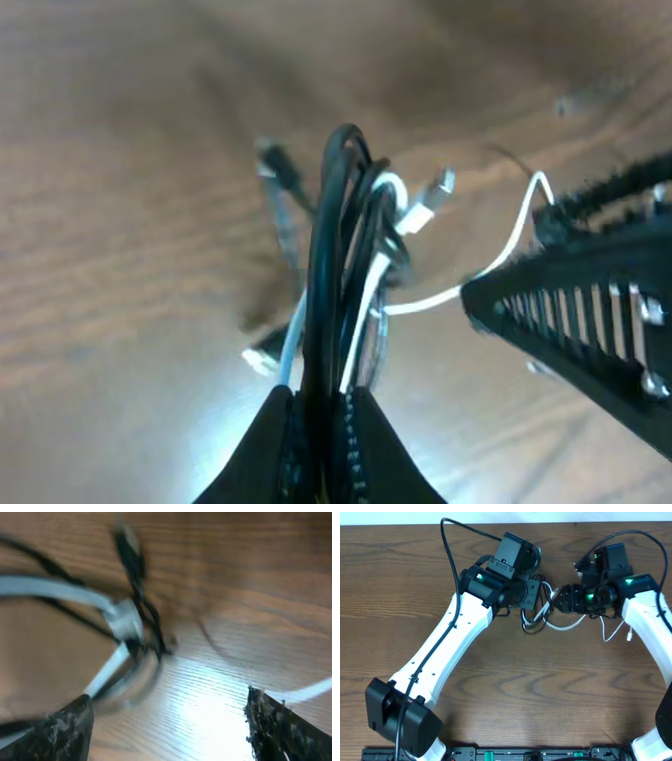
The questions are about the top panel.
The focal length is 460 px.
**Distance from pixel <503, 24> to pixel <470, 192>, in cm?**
13.7 cm.

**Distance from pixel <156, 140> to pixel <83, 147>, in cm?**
4.4 cm.

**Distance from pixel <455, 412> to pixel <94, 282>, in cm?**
25.5 cm.

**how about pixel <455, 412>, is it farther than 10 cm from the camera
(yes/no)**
Yes.

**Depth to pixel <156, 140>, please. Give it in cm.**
29.0 cm.

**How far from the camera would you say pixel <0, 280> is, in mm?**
264 mm.

